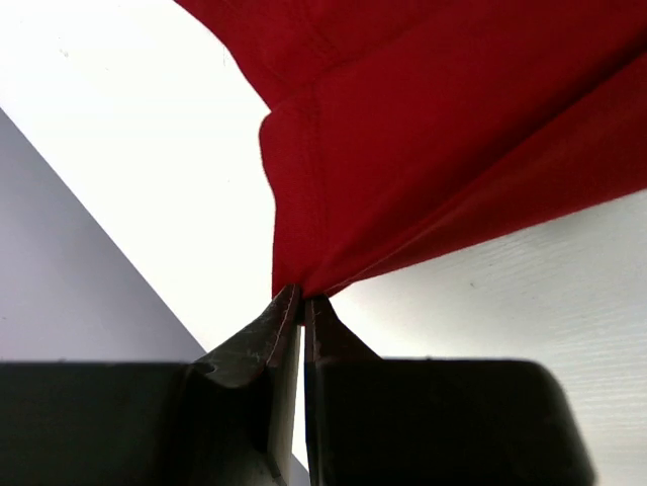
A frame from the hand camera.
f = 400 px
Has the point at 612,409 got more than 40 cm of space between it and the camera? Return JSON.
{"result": false}
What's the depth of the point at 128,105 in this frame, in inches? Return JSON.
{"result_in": 8.4}
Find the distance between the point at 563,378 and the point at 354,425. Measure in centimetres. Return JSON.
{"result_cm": 17.4}
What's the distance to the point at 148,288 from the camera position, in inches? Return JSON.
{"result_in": 12.5}
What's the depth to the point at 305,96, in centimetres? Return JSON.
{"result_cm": 15.7}
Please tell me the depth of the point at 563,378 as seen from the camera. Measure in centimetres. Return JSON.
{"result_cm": 16.7}
